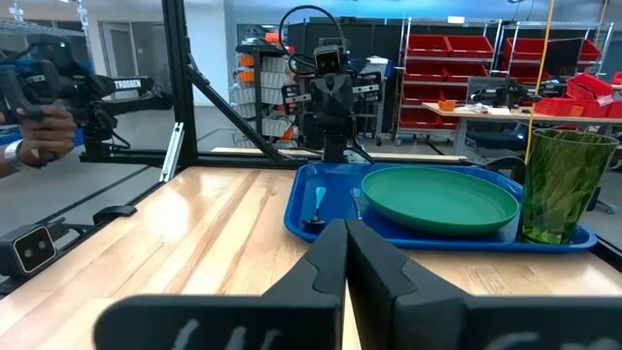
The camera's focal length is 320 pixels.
What's the z-distance of the spot at (x=523, y=282) from the camera in meters? Roughly is fine.
=> I'd say 0.4 metres.
What's the z-distance of the spot at (x=322, y=44) from the camera in meters? Roughly is fine.
=> I'd say 0.6 metres.
What's the z-distance of the spot at (x=410, y=95) from the camera in meters? Roughly is fine.
=> I'd say 3.9 metres.
What's the z-distance of the spot at (x=476, y=123) from the camera in meters? Roughly is fine.
=> I'd say 3.0 metres.
